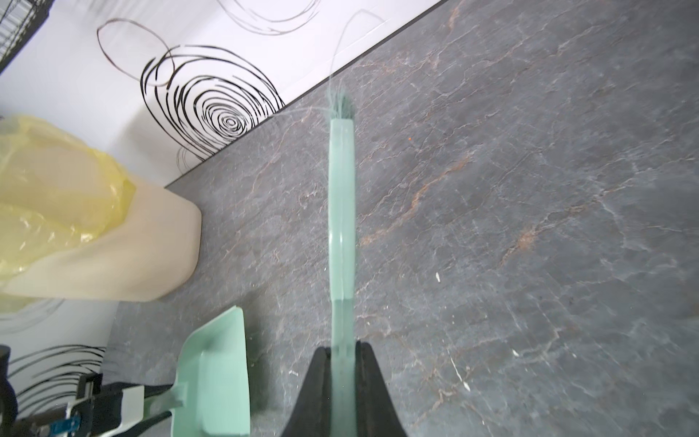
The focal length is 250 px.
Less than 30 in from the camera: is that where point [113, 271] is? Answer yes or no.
Yes.
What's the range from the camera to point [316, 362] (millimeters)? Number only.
81
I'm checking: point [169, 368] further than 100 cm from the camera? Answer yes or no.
No.
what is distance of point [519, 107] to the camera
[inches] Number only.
11
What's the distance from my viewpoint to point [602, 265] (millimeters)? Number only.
193
